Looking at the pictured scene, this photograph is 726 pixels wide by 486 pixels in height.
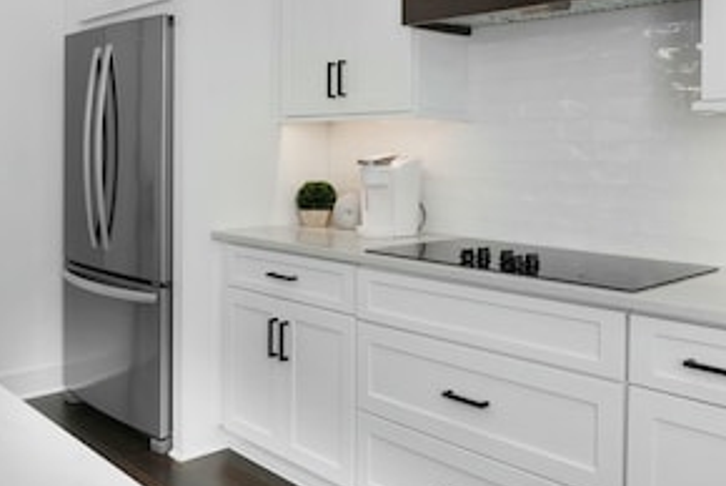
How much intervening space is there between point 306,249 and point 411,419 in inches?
26.1

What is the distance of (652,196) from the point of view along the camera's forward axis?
2439 mm

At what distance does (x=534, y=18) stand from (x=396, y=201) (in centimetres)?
82

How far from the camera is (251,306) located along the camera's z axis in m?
3.03

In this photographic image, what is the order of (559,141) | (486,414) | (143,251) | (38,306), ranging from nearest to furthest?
(486,414), (559,141), (143,251), (38,306)

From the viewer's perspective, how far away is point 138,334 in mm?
3198

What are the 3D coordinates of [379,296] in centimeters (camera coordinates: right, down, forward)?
(5, 16, 252)

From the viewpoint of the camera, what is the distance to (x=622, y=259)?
246 cm

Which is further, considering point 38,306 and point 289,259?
point 38,306

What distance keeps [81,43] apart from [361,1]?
142cm

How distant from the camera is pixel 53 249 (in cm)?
379

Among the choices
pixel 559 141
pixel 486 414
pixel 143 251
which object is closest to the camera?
pixel 486 414

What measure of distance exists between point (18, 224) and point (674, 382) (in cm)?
299

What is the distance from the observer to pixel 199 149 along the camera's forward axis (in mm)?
3019

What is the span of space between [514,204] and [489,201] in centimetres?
11

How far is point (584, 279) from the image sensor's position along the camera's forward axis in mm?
2065

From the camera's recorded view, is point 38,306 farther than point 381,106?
Yes

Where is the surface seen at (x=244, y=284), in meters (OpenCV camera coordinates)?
(-0.47, 0.15, 3.06)

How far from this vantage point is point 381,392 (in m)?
2.54

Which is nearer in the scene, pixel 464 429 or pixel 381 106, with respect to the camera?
pixel 464 429

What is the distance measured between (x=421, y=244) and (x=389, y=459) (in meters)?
0.72

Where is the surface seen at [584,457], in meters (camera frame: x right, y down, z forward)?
(0.55, 0.53, 2.03)

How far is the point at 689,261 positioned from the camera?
2.37 metres
